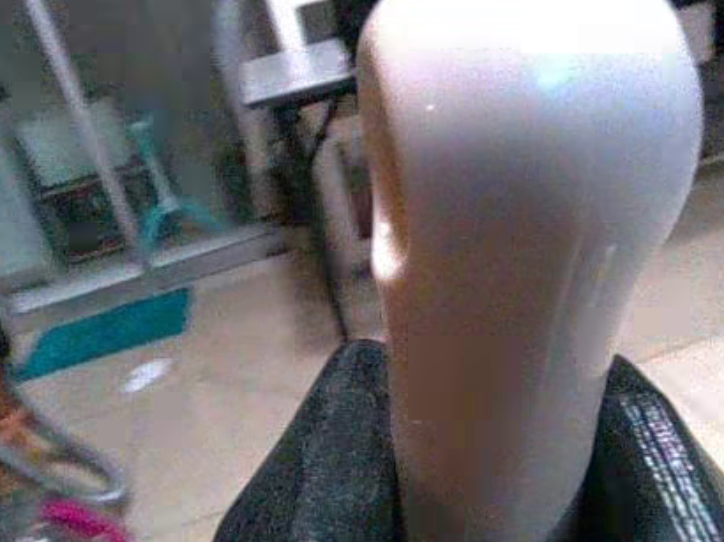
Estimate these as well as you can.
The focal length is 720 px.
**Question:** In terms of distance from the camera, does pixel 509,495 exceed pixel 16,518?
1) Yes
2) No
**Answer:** 2)

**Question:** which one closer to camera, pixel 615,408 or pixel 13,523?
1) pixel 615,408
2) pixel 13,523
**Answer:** 1)

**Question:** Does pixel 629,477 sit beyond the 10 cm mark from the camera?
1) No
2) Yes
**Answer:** 1)

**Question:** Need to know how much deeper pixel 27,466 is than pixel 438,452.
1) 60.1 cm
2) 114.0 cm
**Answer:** 2)

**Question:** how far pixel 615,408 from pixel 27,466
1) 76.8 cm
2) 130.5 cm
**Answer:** 2)

